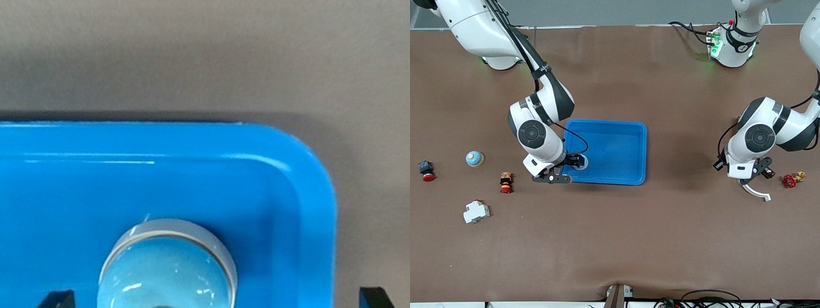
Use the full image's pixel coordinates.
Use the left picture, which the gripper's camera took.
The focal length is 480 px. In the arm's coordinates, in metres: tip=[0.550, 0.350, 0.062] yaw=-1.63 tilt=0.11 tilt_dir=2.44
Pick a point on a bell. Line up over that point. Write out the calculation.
Bell: pixel (168, 292)
Going straight down, the gripper lands at: (233, 221)
Error right in the picture ≈ -0.025 m
Error up in the picture ≈ -0.018 m
Picture right, in the arm's axes = (cos(yaw), sin(yaw)) = (cos(-1.63), sin(-1.63)) = (-0.059, -0.998)
Picture up, in the arm's axes = (-sin(yaw), cos(yaw)) = (0.998, -0.059)
Move = error right × picture right + error up × picture up = -0.025 × (-0.059, -0.998) + (-0.018) × (0.998, -0.059) = (-0.016, 0.026) m
New position = tip + move = (0.550, 0.350) + (-0.016, 0.026) = (0.534, 0.376) m
Distance to move = √((-0.016)² + 0.026²) = 0.031 m
Already lined up (within 0.02 m)? 0.031 ≥ 0.02, so no
